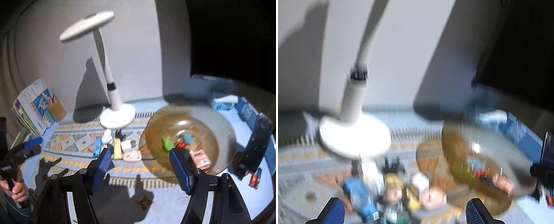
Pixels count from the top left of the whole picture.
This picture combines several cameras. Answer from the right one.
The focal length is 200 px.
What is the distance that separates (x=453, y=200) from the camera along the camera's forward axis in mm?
348

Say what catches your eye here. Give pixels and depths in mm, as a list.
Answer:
- dark monitor (527, 40): 523 mm
- blue car (359, 195): 274 mm

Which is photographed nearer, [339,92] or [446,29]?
[339,92]

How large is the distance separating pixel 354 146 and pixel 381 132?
0.275 feet

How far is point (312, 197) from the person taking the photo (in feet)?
0.815

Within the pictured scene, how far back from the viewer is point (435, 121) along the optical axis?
0.614 metres

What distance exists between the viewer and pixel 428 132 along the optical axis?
0.545 metres

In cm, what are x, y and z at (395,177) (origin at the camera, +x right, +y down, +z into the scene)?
(-3.5, 11.8, 33.8)

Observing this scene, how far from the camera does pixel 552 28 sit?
0.564 m

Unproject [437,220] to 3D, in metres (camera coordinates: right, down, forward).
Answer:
(0.038, 0.180, 0.294)

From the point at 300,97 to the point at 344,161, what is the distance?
19.3cm

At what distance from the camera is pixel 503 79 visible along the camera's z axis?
0.564 meters

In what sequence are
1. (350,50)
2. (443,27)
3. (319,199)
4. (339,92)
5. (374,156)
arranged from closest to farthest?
(319,199) < (374,156) < (350,50) < (339,92) < (443,27)

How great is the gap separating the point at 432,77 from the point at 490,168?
0.302 m

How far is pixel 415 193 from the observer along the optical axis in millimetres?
319

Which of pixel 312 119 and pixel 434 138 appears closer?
pixel 312 119

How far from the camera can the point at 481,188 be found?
32.4 centimetres

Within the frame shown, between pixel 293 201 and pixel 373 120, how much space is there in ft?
0.889
